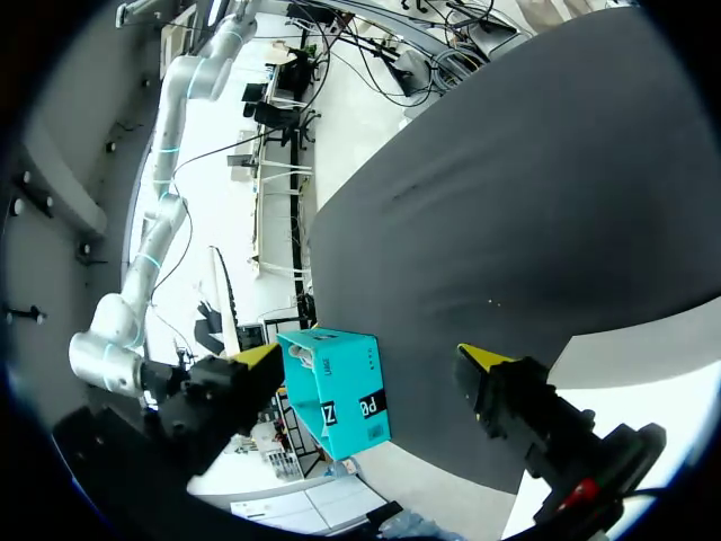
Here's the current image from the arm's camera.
[request] Could you estimate how far the point at (350, 239) is from the camera in feet?
[reply] About 2.0ft.
[request] depth check: the point at (350, 74) beyond the point at (305, 156)? (Y/N)
[reply] N.
[request] checking depth order, the point at (535, 205) or the point at (249, 130) nearer the camera?
[reply] The point at (535, 205).
[request] Would the point at (376, 319) be more than 0.8ft from the camera in this shot? (Y/N)
[reply] Y.
[request] I want to know how far the point at (250, 207) is from the camera. I need it in feet.
[reply] About 10.4ft.
